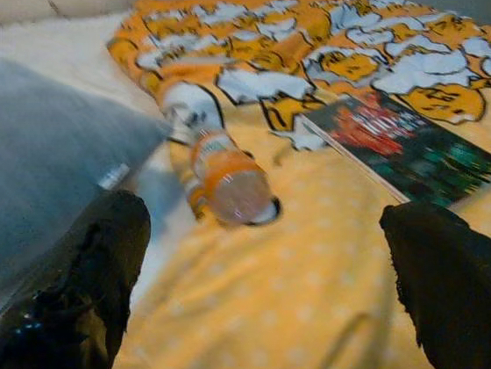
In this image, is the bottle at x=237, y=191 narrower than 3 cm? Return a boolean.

false

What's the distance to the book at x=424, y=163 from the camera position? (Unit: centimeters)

about 39.7 cm

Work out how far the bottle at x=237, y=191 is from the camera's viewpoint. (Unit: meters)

about 0.307 m

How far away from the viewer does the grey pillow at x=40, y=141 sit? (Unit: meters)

about 0.299 m

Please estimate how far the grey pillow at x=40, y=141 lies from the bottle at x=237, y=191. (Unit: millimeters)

about 170 mm

